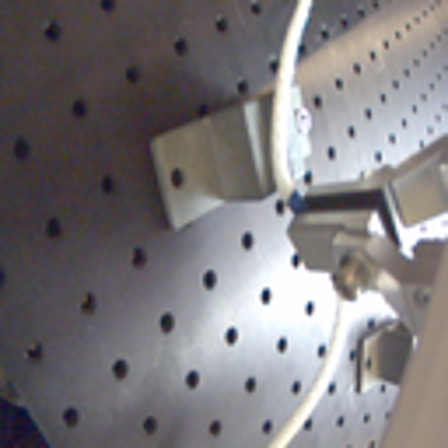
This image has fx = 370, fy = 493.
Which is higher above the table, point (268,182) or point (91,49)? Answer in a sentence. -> The one that's higher is point (268,182).
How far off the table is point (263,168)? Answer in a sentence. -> Relative to the table, the height of point (263,168) is 29 mm.
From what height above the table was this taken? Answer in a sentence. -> The camera is 134 mm above the table.
